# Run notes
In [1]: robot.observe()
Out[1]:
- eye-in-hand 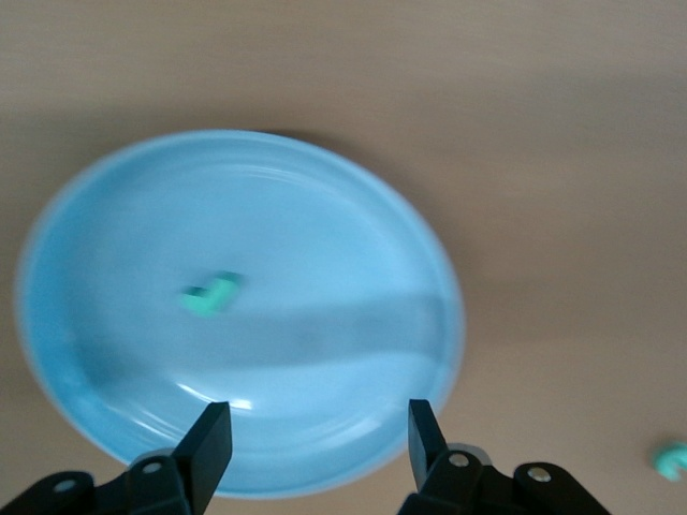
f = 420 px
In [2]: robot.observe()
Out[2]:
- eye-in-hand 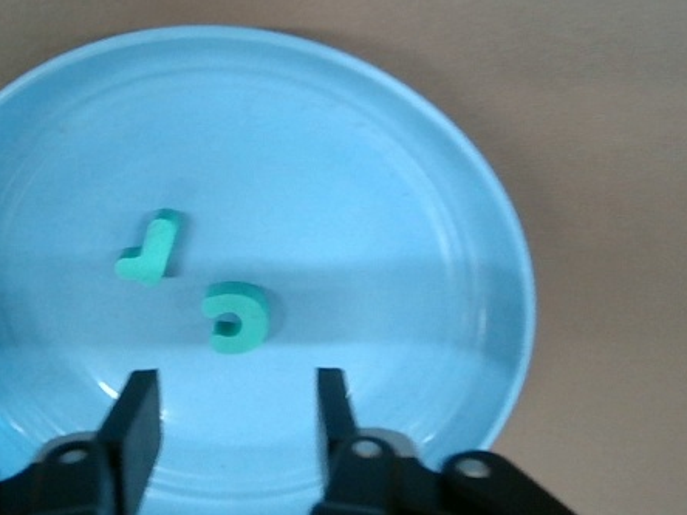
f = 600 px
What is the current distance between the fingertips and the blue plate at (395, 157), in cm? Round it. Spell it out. Nine centimetres
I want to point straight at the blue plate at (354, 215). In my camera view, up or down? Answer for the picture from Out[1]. Up
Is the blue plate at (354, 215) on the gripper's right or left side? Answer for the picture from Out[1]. Right
